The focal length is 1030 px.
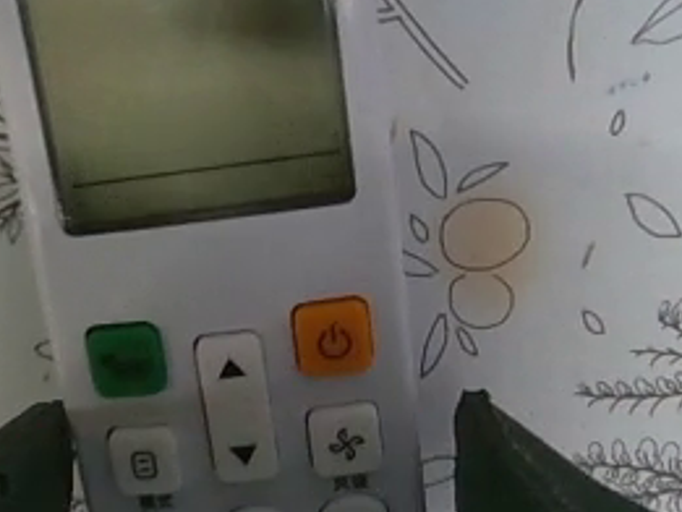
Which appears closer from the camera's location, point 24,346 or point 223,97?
point 223,97

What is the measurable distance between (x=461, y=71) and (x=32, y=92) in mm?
58

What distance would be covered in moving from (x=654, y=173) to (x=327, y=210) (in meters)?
0.051

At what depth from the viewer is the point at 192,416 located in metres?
0.132

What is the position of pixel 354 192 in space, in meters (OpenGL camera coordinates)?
(0.001, 0.008, -0.126)

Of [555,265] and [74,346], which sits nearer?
[74,346]

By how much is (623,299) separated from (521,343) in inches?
0.63

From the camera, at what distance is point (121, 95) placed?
0.121 metres

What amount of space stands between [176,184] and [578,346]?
0.067 meters

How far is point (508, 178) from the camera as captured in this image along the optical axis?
0.147 meters

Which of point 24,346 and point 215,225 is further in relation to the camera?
point 24,346

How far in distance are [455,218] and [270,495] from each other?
0.047 metres

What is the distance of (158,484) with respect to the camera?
0.133 meters

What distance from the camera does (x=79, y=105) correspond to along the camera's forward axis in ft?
0.398

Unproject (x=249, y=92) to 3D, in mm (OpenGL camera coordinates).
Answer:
(-11, 19, -122)

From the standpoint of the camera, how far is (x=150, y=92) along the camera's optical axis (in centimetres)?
12.2

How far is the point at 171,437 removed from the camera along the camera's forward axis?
132 mm

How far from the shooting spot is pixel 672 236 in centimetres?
15.1

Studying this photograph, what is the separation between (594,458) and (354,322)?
55mm

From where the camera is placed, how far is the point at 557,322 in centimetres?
15.4

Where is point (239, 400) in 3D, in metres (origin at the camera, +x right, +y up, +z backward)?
(-0.013, -0.019, -0.131)
